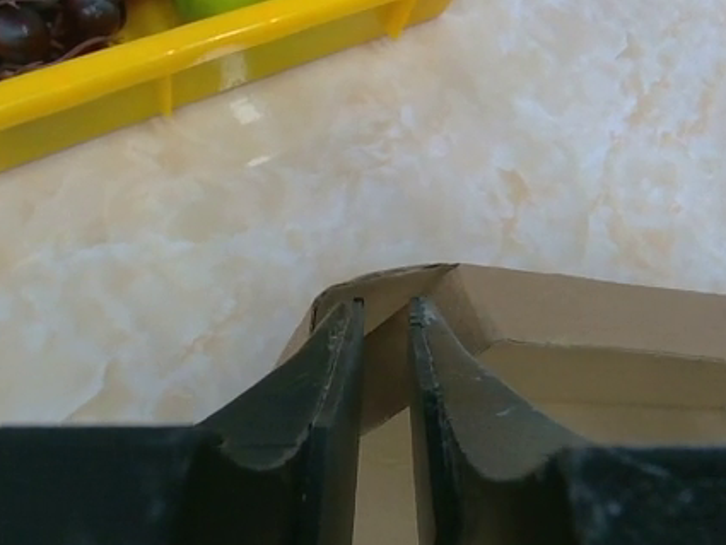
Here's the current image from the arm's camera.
Where along the depth axis is pixel 120,180, counting from the camera in inches? Number only.

11.2

Is it more than 20 in from the camera to pixel 448,64?

No.

What is the distance between the camera and pixel 356,134 in inches? Number only.

12.8

In this photo, does pixel 518,159 lie less than 18 in from the point the shot was taken from?

Yes.

Pixel 689,544 or pixel 371,190, farther from camera?

pixel 371,190

